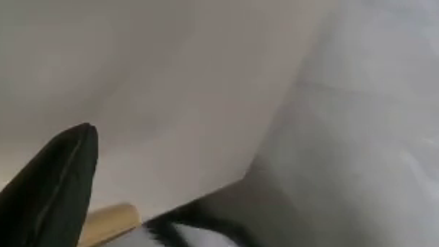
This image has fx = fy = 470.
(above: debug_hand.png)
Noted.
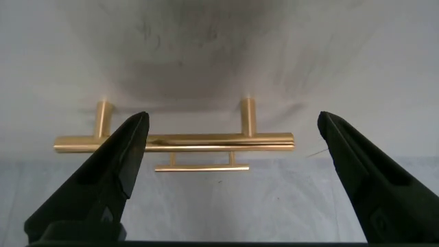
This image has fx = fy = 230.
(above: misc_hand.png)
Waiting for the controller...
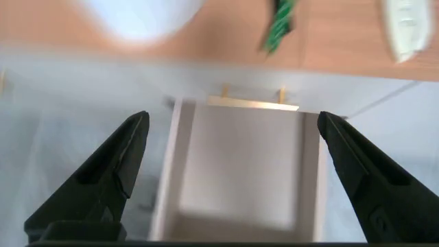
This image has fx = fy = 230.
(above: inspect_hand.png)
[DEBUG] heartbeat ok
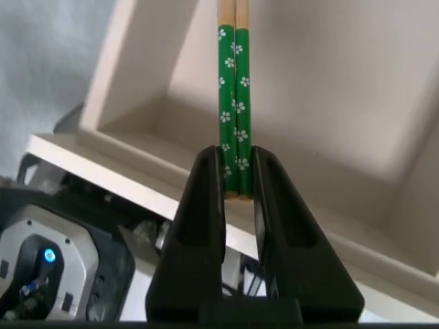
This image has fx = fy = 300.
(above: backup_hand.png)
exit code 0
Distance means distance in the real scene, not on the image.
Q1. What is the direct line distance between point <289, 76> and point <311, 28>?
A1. It's about 6.6 centimetres.

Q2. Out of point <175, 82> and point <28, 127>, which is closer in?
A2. Point <175, 82> sits closer.

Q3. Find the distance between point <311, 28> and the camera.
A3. Roughly 38.5 centimetres from the viewpoint.

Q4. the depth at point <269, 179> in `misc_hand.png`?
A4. I'd estimate 51.6 centimetres.

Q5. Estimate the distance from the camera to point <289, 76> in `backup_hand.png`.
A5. Roughly 39.6 centimetres.

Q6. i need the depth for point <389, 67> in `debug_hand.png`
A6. That's 67.8 centimetres.

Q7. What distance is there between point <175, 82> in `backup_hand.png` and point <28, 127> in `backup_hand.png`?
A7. I get 72.6 centimetres.

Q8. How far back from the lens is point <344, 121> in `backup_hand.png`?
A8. Approximately 38.4 centimetres.

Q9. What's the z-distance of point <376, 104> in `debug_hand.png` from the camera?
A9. Somewhere near 68.2 centimetres.

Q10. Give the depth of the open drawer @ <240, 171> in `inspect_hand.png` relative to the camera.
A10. The open drawer @ <240, 171> in `inspect_hand.png` sits about 63.6 centimetres away.

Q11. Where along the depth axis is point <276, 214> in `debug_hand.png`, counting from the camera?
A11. It's roughly 71.5 centimetres from the lens.

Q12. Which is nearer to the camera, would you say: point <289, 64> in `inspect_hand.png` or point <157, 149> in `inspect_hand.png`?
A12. The closer one is point <289, 64> in `inspect_hand.png`.

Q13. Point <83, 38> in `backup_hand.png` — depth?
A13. It's 82.7 centimetres away.

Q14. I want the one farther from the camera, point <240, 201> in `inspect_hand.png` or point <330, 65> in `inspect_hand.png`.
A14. I'd go with point <240, 201> in `inspect_hand.png`.

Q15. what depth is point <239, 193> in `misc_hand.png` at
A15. Roughly 51.2 centimetres from the viewpoint.

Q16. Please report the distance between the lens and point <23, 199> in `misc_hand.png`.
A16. The depth is 53.0 centimetres.

